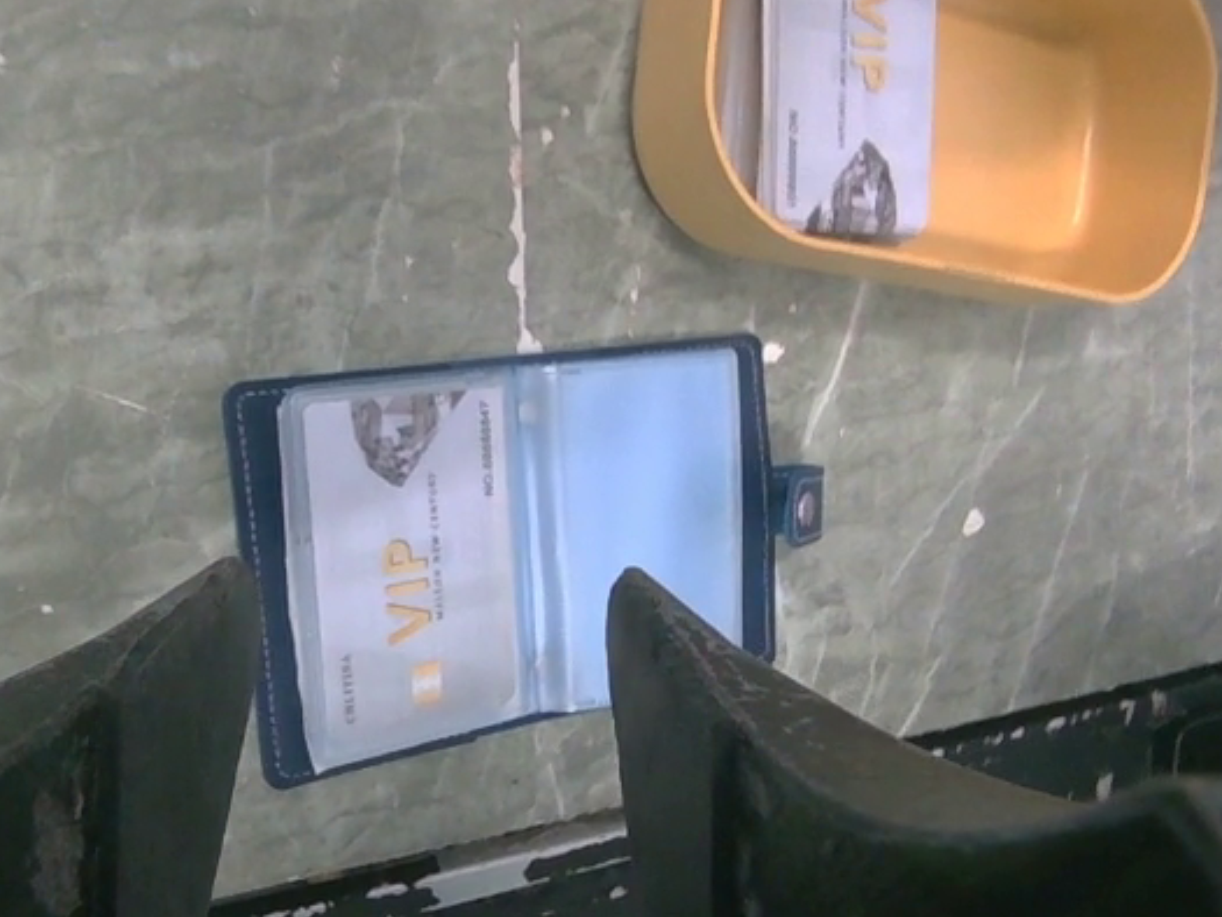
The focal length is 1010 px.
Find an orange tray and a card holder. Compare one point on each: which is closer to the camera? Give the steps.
Orange tray: at (1074, 47), depth ≈ 33.0 cm
Card holder: at (457, 489), depth ≈ 25.9 cm
Compare the depths: 25.9 < 33.0
Closer: card holder
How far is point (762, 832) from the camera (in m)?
0.072
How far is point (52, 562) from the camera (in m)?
0.233
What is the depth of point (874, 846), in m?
0.052
